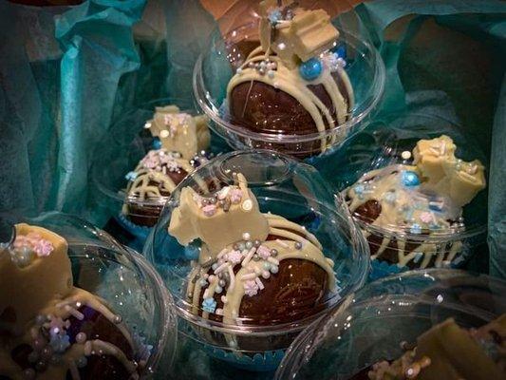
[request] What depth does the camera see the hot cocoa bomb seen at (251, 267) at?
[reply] 41.5 centimetres
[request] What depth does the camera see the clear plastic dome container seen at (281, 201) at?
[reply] 46.0 centimetres
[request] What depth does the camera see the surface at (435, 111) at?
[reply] 51.3 centimetres
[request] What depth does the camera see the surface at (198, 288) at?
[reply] 42.5 centimetres
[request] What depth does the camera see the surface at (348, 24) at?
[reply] 50.4 centimetres
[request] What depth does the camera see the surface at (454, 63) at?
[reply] 50.1 centimetres
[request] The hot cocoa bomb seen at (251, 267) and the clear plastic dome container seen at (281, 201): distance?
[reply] 5.3 centimetres
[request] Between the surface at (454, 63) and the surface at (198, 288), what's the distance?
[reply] 16.9 centimetres
